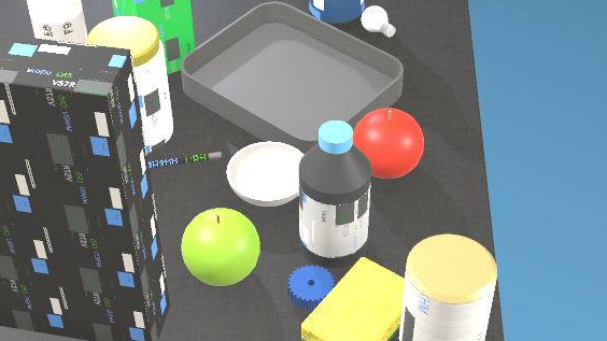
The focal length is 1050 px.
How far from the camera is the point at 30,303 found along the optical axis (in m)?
0.919

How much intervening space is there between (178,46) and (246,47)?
0.090 meters

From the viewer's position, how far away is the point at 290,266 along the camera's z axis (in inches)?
39.54

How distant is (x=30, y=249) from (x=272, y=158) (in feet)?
1.021

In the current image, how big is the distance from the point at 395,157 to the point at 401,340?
0.665 feet

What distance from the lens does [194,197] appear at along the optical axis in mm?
1070

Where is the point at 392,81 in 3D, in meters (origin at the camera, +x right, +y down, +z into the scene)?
(0.097, -0.098, 1.149)

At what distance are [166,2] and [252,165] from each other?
0.209 metres

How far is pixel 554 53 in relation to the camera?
247.2 centimetres

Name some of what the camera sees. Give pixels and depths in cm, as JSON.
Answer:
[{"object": "bowl", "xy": [266, 173], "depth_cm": 108.8}, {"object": "sponge", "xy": [356, 316], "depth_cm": 92.9}, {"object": "gear", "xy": [309, 286], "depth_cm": 97.0}, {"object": "bottle", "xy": [334, 198], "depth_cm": 93.5}]

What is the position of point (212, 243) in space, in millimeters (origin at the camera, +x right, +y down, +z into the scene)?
(-82, 66, 943)

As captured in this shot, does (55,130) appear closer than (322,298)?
Yes

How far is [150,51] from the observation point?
103.2cm

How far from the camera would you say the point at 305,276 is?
978 mm

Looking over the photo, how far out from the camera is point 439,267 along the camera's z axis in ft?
2.822

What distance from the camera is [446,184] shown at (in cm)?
108.1
